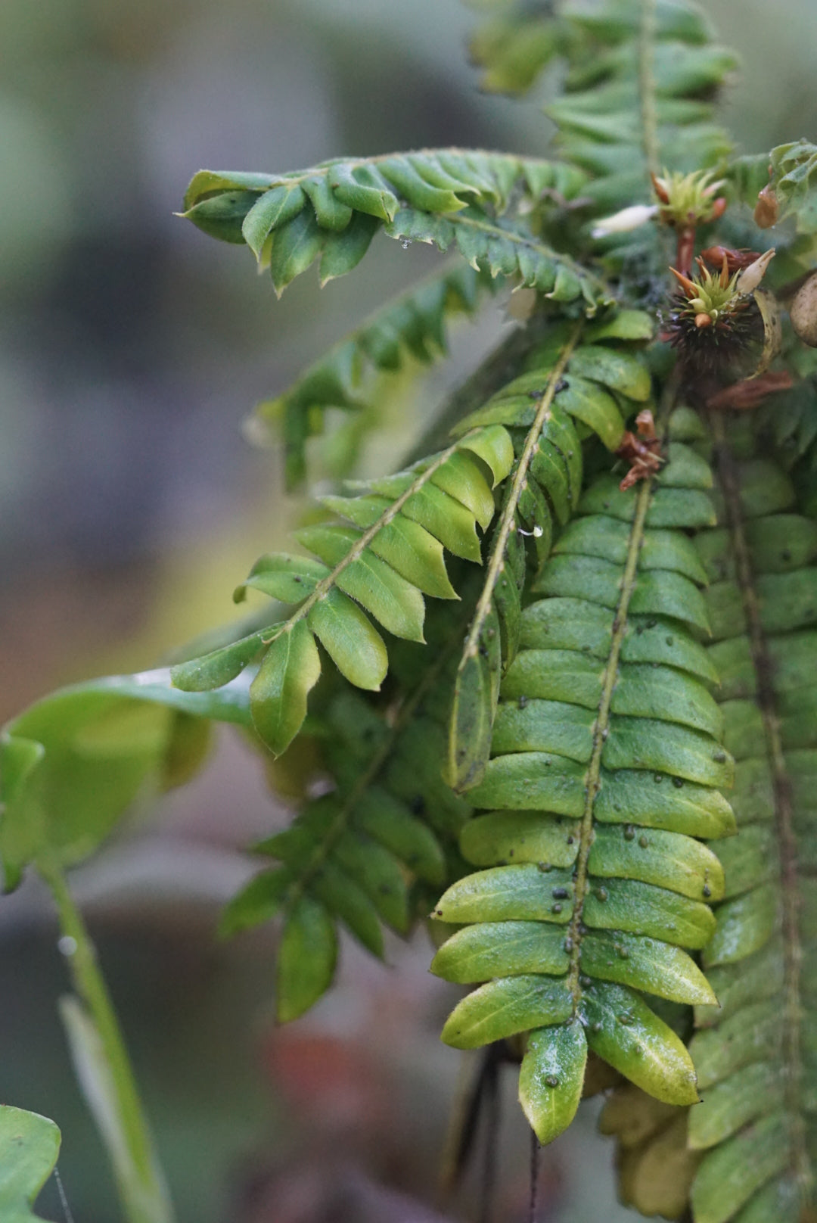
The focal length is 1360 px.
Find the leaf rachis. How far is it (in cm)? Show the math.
Position in the image: (513, 500)
Endpoints: (461, 669), (579, 325)
Span in the image = √((579 − 461)² + (669 − 325)²) = 364 px
Real span ≈ 2.7 cm
Depth = focal length × real span / span in the image = 1360 × 2.7 / 364 = 10.1 cm
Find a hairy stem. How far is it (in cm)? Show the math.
Position in the image: (607, 701)
Endpoints: (577, 1009), (675, 373)
Span in the image = √((675 − 577)² + (1009 − 373)²) = 644 px
Real span ≈ 5.0 cm
Depth = focal length × real span / span in the image = 1360 × 5.0 / 644 = 10.6 cm
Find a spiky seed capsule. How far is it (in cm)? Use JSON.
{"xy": [688, 198], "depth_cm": 11.8}
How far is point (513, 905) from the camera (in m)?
0.100
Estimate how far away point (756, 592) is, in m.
0.115
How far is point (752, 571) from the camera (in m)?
0.116
